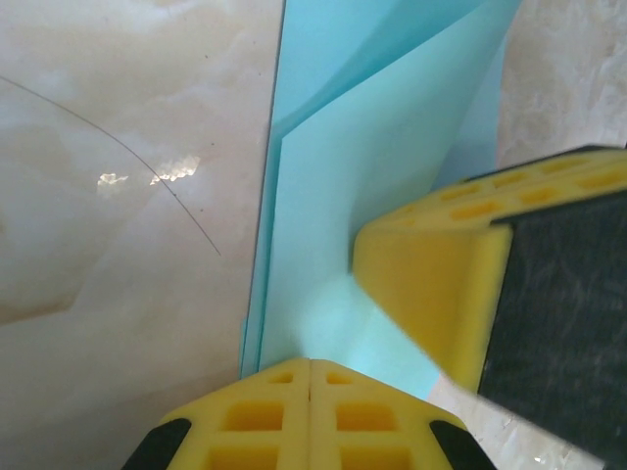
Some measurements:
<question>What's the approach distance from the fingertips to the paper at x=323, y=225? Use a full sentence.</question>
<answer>Looking down the gripper's axis, the fingertips are behind the paper at x=323, y=225 by 17 mm.</answer>
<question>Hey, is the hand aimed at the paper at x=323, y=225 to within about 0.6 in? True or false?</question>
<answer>false</answer>
